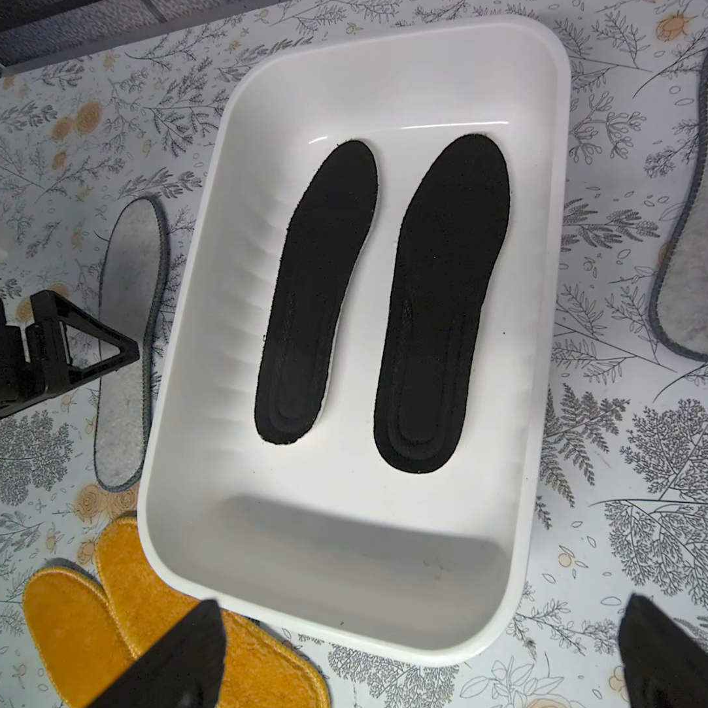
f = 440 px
Should someone push the grey felt insole near (134, 267) leftward, as the camera sees it, to bring it within the gripper's reach? No
If you traced a finger across the picture starting from its left side, would it hit the black insole near (331, 220) after the grey felt insole near (134, 267)? Yes
